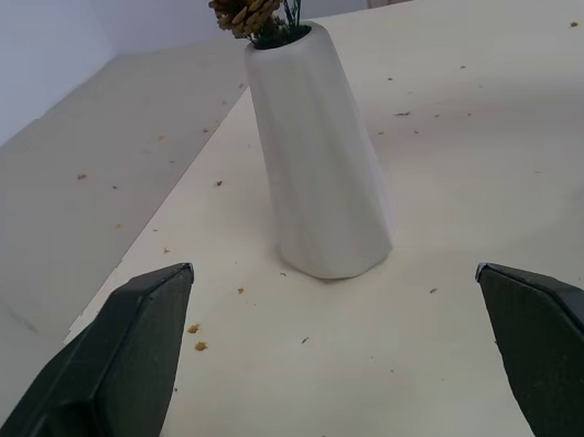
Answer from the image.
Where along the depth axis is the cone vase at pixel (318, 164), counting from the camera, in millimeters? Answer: 224 millimeters
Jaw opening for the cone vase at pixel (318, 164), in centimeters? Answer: 5.8 centimeters
